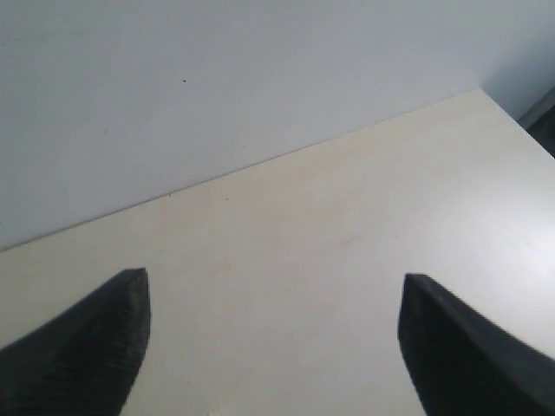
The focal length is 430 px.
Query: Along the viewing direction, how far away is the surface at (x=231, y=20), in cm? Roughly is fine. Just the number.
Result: 31
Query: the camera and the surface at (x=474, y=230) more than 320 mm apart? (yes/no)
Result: yes
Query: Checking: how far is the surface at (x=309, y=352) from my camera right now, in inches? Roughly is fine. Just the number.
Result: 16
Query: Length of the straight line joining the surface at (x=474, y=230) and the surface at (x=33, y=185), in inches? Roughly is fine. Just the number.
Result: 20
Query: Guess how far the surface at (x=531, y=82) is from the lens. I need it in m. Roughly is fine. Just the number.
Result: 0.96
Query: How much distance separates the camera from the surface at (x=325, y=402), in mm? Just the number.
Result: 388
